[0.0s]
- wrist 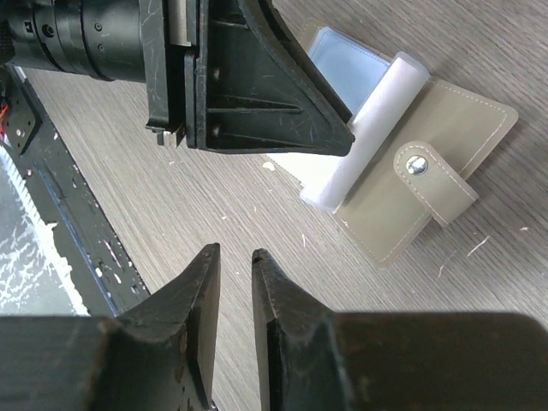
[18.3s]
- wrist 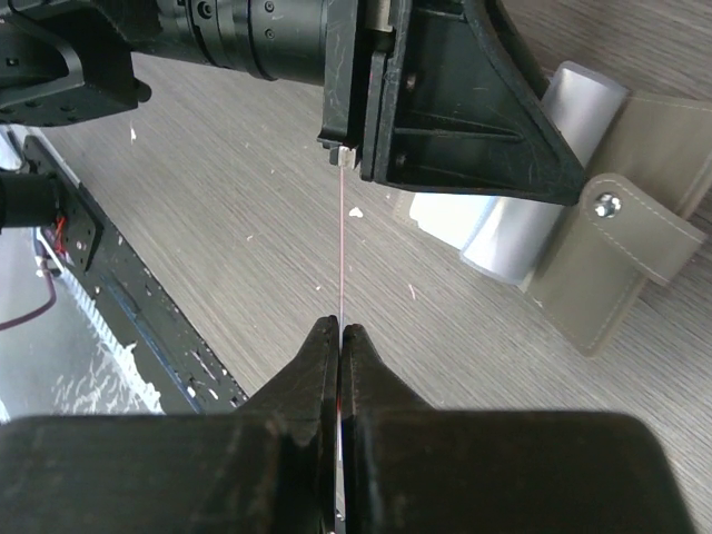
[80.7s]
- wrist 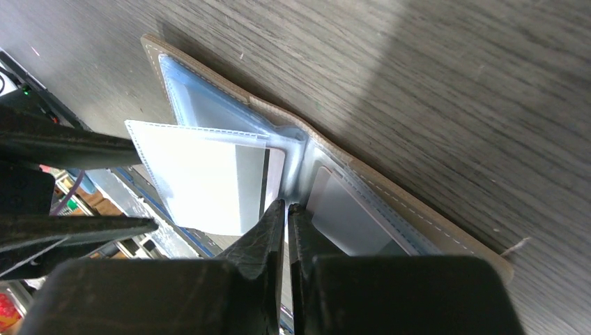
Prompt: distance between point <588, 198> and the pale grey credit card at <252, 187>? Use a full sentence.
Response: A string stretched from point <588, 198> to the pale grey credit card at <252, 187> would measure 108 mm.

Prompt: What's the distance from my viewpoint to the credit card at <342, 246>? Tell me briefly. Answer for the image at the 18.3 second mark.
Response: The depth of the credit card at <342, 246> is 329 mm.

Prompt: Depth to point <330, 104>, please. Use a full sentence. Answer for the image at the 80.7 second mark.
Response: Relative to the camera, point <330, 104> sits at a depth of 95 mm.

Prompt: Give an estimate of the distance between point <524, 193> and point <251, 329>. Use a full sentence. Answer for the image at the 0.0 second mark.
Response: Taking depth into account, point <524, 193> and point <251, 329> are 219 mm apart.

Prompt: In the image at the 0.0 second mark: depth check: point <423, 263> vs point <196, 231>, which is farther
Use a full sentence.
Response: Out of point <423, 263> and point <196, 231>, the one further from the camera is point <196, 231>.

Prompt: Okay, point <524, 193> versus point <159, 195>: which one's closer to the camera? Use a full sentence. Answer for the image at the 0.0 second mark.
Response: Measured from the camera, the closer of point <524, 193> and point <159, 195> is point <524, 193>.

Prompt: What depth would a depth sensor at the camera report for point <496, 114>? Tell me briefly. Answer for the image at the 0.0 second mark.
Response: The distance between the lens and point <496, 114> is 201 mm.

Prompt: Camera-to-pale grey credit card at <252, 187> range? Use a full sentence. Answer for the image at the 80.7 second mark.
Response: The pale grey credit card at <252, 187> sits 135 mm from the camera.

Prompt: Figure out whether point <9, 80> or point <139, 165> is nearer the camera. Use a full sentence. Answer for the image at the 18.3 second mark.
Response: Of point <139, 165> and point <9, 80>, the one in front from the camera's view is point <9, 80>.

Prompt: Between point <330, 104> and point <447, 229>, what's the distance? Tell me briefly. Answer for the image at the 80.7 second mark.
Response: The estimated distance from point <447, 229> to point <330, 104> is 51 mm.

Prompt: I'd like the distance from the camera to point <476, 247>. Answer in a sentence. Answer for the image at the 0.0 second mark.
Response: The distance between the camera and point <476, 247> comes out to 233 mm.

